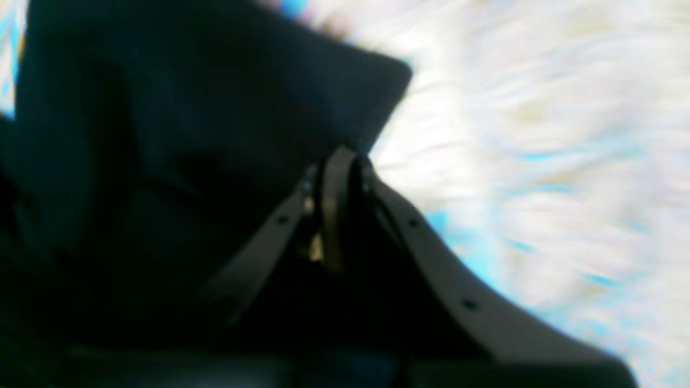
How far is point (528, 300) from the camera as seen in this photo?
16.6 cm

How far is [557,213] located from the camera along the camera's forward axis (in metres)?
0.159

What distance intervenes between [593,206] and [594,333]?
0.251 ft

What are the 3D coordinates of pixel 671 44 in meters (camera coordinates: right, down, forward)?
(0.164, -0.076, 0.145)

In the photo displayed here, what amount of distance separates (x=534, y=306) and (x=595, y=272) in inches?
1.54

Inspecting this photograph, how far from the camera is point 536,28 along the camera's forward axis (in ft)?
0.464

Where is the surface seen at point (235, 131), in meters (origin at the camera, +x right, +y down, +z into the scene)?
(-0.052, -0.030, 0.140)

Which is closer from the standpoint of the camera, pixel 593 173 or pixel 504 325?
pixel 504 325

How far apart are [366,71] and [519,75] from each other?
7.7 centimetres

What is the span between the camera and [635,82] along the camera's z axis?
0.148m

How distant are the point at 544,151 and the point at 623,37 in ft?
0.215

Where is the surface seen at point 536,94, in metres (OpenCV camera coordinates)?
(0.096, -0.051, 0.148)

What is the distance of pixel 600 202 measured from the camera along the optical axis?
0.159 metres

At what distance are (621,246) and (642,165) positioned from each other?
45 millimetres

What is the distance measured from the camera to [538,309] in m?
0.167

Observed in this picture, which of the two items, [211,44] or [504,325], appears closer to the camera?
[504,325]

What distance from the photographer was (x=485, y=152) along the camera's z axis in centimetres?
15.2

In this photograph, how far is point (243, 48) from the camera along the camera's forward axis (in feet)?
0.435

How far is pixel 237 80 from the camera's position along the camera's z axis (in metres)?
0.136

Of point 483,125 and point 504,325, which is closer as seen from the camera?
point 504,325
